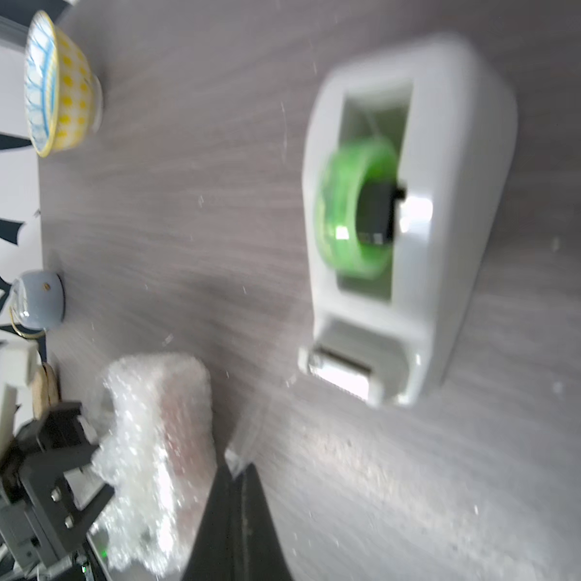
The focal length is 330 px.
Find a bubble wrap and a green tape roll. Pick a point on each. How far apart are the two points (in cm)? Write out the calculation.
Bubble wrap: pixel (154, 456), depth ≈ 19.9 cm
Green tape roll: pixel (364, 162), depth ≈ 10.6 cm
Gap in the image plane ≈ 16.2 cm
Depth gap = 19.9 − 10.6 = 9.3 cm
Distance = √(gap in the image plane² + depth gap²) = √(16.2² + 9.3²) = 18.7 cm
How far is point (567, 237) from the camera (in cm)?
10.8
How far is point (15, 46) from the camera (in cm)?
53.9
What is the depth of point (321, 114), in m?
0.119
